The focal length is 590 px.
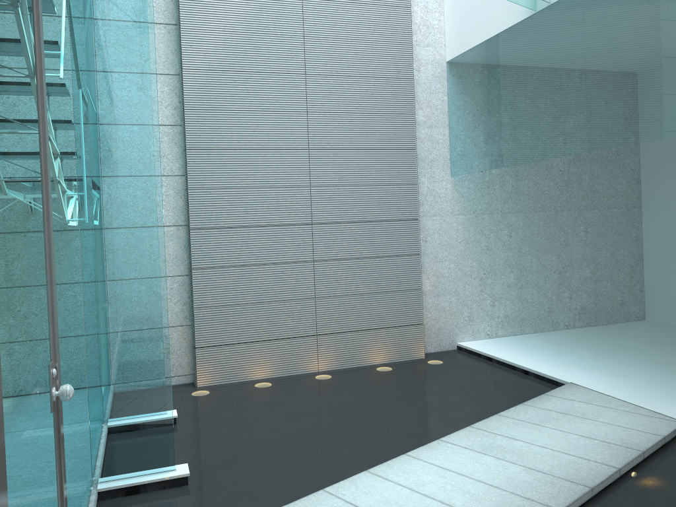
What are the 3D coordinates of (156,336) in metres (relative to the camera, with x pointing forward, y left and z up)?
(2.84, 0.88, -0.50)

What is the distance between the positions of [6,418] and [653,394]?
3783mm

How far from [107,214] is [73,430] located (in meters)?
1.02

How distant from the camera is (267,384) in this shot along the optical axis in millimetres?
4583

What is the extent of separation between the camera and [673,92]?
3204 mm

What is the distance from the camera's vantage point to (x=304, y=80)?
15.9 ft

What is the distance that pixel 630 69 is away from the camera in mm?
3475

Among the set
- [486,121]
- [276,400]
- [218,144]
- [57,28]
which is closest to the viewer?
[57,28]

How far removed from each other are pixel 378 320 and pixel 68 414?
328 cm

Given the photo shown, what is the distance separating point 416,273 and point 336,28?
2.22m

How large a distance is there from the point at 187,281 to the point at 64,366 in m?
2.75

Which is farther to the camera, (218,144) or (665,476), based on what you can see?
(218,144)

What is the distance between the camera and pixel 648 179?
616 centimetres

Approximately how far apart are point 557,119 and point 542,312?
95.3 inches

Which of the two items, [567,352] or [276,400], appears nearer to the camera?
[276,400]

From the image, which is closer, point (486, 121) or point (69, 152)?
point (69, 152)

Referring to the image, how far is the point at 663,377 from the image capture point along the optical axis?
13.5ft

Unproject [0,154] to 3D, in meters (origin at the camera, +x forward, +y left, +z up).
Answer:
(1.22, 0.70, 0.17)

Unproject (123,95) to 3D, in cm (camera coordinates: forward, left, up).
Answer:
(279, 103, 66)

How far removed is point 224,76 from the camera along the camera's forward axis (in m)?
4.64

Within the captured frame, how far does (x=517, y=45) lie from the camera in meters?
4.47

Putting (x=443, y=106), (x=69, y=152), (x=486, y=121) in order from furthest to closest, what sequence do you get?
(x=443, y=106) → (x=486, y=121) → (x=69, y=152)

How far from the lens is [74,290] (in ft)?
7.96
